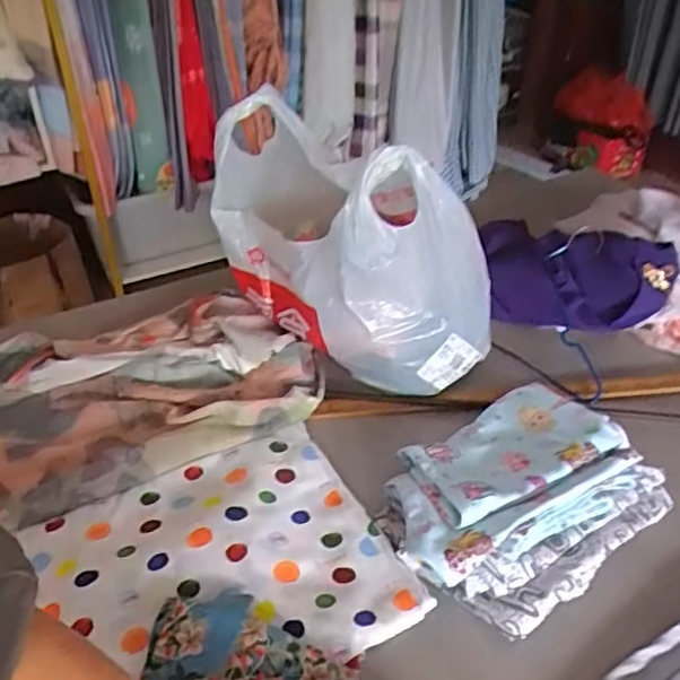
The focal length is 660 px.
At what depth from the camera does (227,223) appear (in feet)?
2.46

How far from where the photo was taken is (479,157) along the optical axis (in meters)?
2.74

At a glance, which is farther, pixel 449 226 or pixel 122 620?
pixel 449 226

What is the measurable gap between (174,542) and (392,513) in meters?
0.20

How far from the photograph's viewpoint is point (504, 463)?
63.2 centimetres

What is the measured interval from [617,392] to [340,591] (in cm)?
40.2

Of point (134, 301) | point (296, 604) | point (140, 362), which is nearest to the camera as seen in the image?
point (296, 604)

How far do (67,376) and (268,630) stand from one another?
0.40m

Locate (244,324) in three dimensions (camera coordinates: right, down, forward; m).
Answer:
(-0.112, -0.018, 0.777)

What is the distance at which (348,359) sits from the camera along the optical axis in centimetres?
72.8

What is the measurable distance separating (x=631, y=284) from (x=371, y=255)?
1.234ft

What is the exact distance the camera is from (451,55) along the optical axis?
256.9cm

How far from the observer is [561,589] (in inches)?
21.35

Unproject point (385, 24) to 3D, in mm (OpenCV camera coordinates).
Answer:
(146, -1007, 2107)

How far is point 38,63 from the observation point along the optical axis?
5.307ft

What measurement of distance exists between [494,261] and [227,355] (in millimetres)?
390

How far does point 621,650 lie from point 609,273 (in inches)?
18.36

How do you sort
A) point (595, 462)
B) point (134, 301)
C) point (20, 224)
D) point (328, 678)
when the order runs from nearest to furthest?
point (328, 678)
point (595, 462)
point (134, 301)
point (20, 224)

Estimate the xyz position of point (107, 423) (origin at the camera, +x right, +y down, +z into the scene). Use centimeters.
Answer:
(-25.5, 9.1, 72.5)

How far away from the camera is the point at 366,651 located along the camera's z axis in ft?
1.72

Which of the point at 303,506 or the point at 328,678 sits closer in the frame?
the point at 328,678

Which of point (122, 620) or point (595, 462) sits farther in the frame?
point (595, 462)

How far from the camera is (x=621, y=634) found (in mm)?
536
